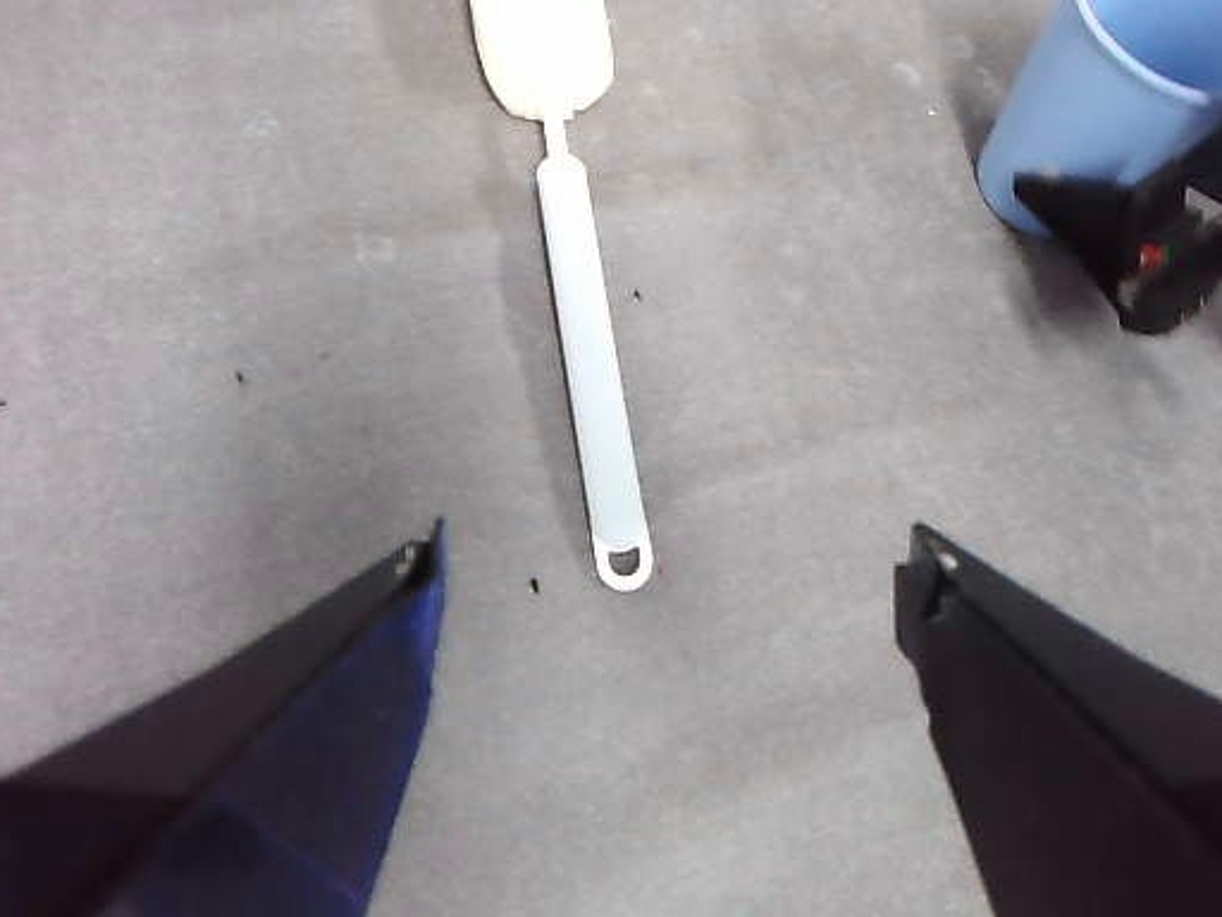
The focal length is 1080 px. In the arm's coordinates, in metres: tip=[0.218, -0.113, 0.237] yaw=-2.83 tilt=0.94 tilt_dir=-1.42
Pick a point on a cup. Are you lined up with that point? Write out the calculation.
Cup: pixel (1139, 20)
Where the gripper would land, going straight down: (523, 843)
Error right in the image ≈ 0.214 m
Error up in the image ≈ 0.286 m
Image right, in the arm's axes = (cos(yaw), sin(yaw)) = (cos(-2.83), sin(-2.83)) = (-0.952, -0.307)
Image up, in the arm's axes = (-sin(yaw), cos(yaw)) = (0.307, -0.952)
Move = error right × image right + error up × image up = 0.214 × (-0.952, -0.307) + 0.286 × (0.307, -0.952) = (-0.116, -0.338) m
New position = tip + move = (0.218, -0.113) + (-0.116, -0.338) = (0.102, -0.451) m
Distance to move = √((-0.116)² + (-0.338)²) = 0.357 m
Lined up (within 0.02 m)? 0.357 ≥ 0.02, so no
